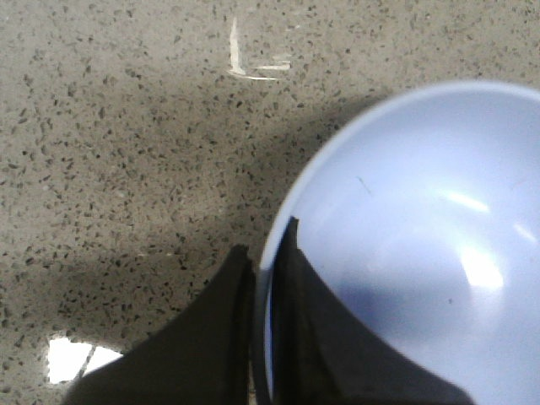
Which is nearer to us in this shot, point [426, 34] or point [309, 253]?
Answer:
Point [309, 253] is closer.
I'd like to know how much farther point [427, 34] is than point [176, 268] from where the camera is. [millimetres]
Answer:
I'd say 29 millimetres.
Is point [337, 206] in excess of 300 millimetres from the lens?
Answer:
nope
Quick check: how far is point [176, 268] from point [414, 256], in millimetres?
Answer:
~88 millimetres
